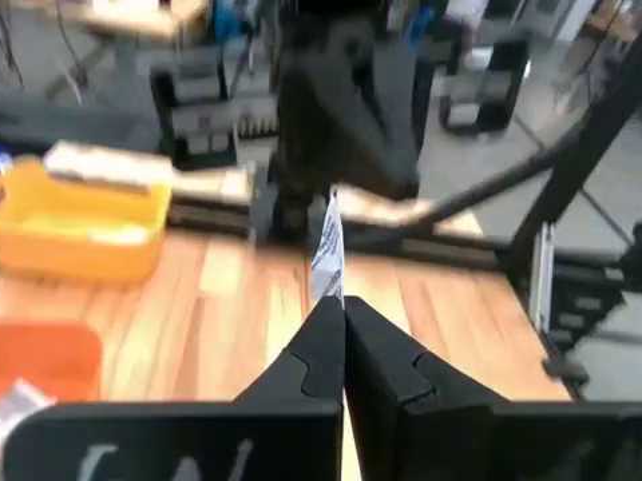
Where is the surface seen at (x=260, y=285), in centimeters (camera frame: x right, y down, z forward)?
(-8.1, 5.9, 57.0)

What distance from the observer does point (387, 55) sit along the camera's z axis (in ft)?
0.622

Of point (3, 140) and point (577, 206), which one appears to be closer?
point (3, 140)

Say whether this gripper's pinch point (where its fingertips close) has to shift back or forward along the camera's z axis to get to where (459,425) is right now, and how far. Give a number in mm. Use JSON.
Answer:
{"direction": "back", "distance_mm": 65}

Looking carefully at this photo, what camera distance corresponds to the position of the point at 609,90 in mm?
526

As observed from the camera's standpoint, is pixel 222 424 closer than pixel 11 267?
Yes

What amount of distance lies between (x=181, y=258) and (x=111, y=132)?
717 mm

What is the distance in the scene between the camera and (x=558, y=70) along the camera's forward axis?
476.8cm

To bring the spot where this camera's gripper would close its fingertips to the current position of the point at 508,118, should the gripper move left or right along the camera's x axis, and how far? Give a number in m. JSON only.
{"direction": "right", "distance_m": 0.096}

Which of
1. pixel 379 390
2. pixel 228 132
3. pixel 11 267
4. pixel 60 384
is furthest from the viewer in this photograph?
pixel 11 267

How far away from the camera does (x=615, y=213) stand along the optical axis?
298.2 centimetres

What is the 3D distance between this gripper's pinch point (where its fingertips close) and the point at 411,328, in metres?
0.485

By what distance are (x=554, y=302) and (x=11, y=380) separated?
29.95 inches

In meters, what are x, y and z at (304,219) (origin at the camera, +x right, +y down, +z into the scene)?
(-0.025, -0.029, 0.618)

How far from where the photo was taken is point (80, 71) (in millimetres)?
2724

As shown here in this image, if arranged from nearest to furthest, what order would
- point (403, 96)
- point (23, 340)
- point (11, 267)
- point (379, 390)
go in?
point (379, 390) < point (403, 96) < point (23, 340) < point (11, 267)

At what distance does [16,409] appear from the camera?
1.198 ft

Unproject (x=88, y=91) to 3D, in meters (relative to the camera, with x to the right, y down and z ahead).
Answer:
(-1.360, -0.873, 2.471)

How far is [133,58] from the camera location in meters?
1.961

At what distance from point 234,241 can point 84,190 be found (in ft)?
0.700

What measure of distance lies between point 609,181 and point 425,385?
4.027 metres

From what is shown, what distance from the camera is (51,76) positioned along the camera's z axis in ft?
8.469

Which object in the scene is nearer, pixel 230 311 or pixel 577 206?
pixel 230 311

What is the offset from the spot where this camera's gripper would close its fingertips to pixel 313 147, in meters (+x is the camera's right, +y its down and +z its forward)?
(-0.009, -0.062, 0.089)

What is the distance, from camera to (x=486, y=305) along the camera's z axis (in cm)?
64.1

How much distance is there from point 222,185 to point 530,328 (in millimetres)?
520

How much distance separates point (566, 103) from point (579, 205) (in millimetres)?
1836
